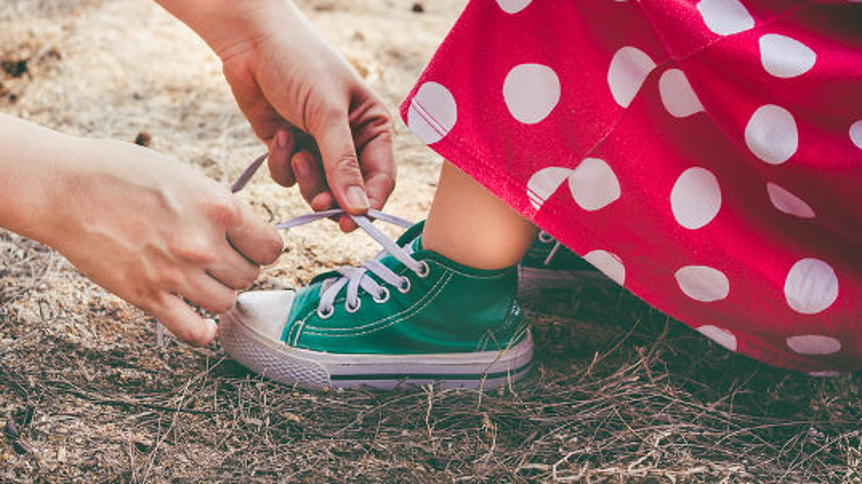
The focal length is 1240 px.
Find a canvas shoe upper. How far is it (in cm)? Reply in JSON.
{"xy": [386, 324], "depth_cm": 72.6}
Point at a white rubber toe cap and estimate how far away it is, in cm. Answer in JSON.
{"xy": [265, 311], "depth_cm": 73.2}
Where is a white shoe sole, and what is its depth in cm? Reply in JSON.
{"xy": [369, 366], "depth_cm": 72.3}
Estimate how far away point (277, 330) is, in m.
0.725
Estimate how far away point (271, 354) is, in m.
0.720
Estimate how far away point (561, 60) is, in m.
0.652
